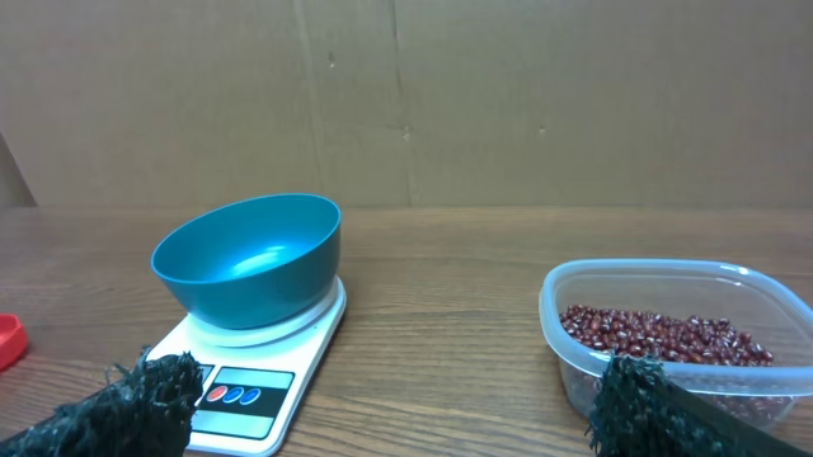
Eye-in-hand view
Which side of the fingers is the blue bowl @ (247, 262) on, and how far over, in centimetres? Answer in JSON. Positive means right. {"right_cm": -16.9}
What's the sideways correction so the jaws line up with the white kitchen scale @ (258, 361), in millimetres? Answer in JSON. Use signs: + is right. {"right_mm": -120}
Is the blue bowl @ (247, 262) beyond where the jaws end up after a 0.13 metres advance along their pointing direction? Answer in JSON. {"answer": true}
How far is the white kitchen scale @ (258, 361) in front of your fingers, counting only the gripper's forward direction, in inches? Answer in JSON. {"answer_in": 7.4}
